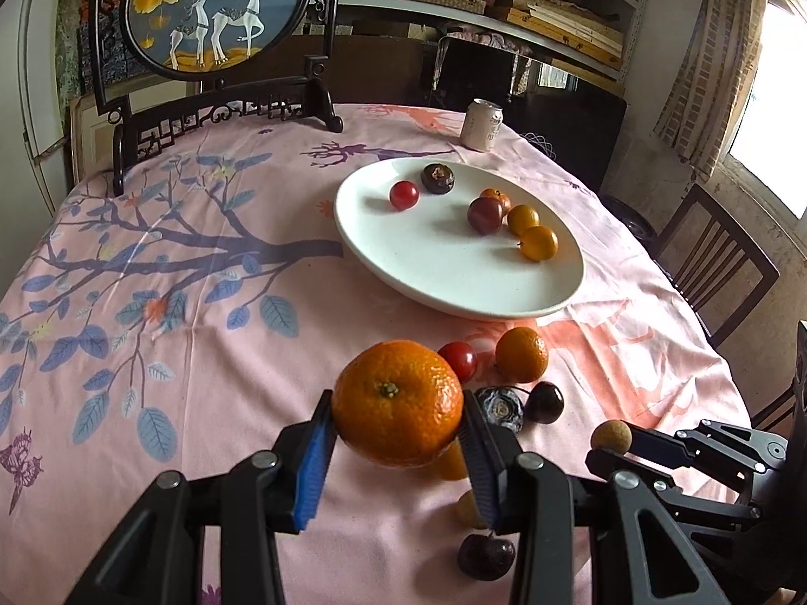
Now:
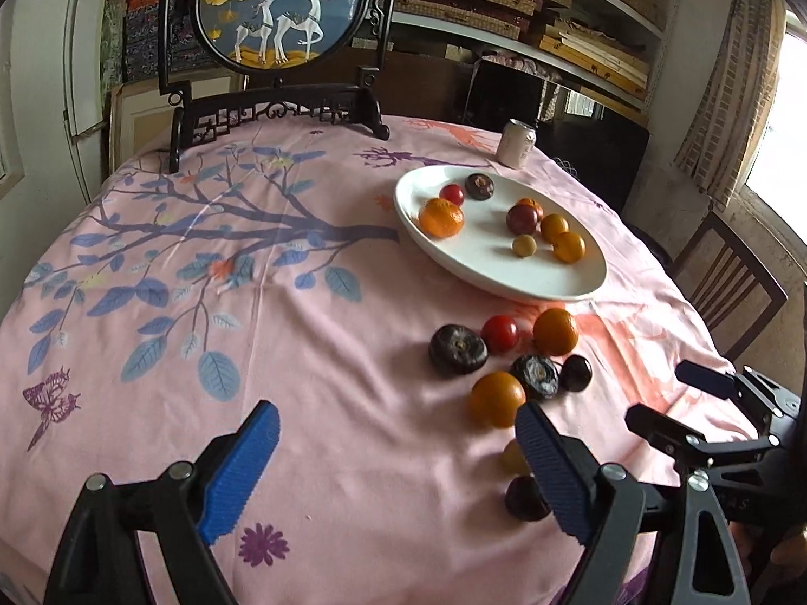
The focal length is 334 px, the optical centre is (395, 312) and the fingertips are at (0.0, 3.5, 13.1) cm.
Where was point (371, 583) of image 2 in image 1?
out of view
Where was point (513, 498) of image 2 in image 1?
[467, 556]
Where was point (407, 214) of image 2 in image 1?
[346, 225]
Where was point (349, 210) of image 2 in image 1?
[289, 223]
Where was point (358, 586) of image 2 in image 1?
out of view
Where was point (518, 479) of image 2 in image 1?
[472, 536]
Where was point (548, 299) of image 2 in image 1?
[512, 317]
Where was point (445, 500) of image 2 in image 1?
[392, 561]
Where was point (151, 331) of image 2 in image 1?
[95, 386]
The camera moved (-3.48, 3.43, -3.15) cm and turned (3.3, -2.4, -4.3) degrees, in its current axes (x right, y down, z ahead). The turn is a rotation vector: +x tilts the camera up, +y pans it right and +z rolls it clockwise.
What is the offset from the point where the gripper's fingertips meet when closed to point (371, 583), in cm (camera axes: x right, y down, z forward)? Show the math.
In image 1: out of view, so can't triangulate
Depth ≈ 12.5 cm
Right of the camera ≈ -1.2 cm
Down from the camera ≈ 13.5 cm
Offset = (right, down, depth) - fingertips = (-1.2, 13.5, 12.5) - (0.0, 3.5, 13.1) = (-1.2, 10.0, -0.6) cm
Between the fingers? no
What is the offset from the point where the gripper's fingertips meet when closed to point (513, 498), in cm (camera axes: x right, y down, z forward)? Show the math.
In image 1: (467, 556)
Lens distortion: too large to triangulate
Depth ≈ 15.7 cm
Right of the camera ≈ 6.6 cm
Down from the camera ≈ 10.4 cm
Offset = (right, down, depth) - fingertips = (6.6, 10.4, 15.7) - (0.0, 3.5, 13.1) = (6.6, 6.9, 2.6) cm
Between the fingers? no
